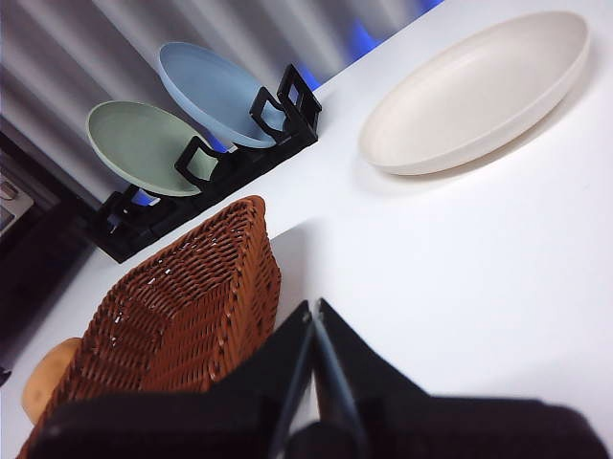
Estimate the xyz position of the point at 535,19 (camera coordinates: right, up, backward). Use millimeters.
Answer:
(193, 183, -378)

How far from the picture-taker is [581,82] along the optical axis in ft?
1.047

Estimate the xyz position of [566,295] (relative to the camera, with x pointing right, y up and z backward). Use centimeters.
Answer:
(12.2, -3.3, -21.1)

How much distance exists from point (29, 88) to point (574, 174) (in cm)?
88.7

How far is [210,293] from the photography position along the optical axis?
416 millimetres

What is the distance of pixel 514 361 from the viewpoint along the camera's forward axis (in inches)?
8.00

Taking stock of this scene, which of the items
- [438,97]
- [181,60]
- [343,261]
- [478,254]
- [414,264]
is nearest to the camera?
[478,254]

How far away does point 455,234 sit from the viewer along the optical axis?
28.7cm

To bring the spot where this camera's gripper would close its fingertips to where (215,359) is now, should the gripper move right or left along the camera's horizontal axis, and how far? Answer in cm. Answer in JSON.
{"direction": "left", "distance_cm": 5.6}

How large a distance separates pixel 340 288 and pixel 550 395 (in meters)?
0.162

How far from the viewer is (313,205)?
44.8 centimetres

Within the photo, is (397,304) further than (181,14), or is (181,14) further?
(181,14)

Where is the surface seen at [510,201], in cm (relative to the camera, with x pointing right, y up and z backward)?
(12.6, 1.7, -27.8)

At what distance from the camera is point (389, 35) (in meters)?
0.719

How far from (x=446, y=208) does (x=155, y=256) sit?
0.894 feet

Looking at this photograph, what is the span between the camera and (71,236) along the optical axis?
3.275ft

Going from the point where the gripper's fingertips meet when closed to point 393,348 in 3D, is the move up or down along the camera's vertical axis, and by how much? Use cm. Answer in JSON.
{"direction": "down", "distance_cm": 4.5}

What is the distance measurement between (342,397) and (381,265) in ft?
0.755

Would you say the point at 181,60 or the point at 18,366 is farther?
the point at 18,366

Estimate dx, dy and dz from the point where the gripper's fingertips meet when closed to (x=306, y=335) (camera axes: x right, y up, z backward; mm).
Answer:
(-2, 0, 29)

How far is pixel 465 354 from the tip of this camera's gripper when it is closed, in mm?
123

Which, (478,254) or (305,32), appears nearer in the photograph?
(478,254)

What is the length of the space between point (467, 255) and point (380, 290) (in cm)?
6.2

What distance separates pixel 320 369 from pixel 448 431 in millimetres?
61

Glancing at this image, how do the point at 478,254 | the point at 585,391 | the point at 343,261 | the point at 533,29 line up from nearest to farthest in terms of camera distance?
1. the point at 585,391
2. the point at 478,254
3. the point at 343,261
4. the point at 533,29

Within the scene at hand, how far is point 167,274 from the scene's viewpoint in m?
0.421

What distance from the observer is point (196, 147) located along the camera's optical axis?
0.686 meters
